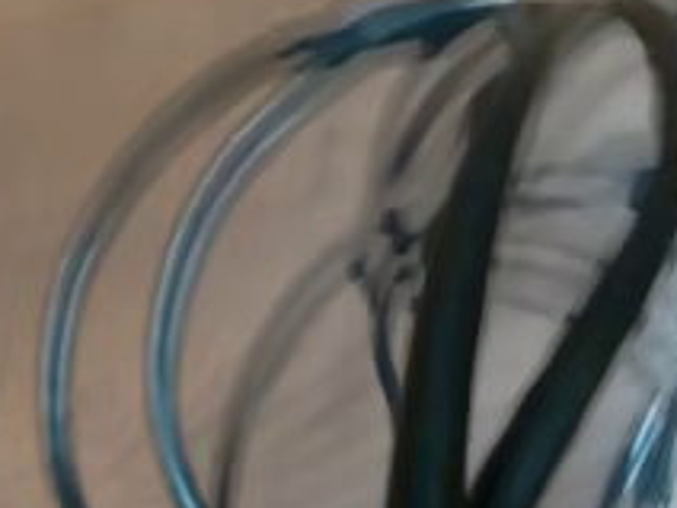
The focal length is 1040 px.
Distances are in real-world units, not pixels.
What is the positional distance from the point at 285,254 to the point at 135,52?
133 mm

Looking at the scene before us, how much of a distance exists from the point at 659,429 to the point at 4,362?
290 millimetres

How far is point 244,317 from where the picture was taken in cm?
46.1

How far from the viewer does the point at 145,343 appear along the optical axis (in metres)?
0.47

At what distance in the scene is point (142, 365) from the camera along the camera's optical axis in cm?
46.8

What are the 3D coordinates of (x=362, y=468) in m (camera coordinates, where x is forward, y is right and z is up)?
(0.430, 0.011, -0.088)

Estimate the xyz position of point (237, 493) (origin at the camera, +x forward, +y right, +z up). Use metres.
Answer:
(0.442, -0.041, -0.100)

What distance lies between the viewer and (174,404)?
45.8 cm

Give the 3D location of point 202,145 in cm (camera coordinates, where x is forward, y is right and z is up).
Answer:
(48.8, -6.2, 5.1)

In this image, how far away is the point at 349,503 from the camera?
428mm

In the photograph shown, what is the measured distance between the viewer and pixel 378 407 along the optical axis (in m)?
0.43

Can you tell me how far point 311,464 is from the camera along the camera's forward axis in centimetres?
43.6

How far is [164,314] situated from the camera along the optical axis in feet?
1.55

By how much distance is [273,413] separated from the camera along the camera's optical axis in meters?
0.45
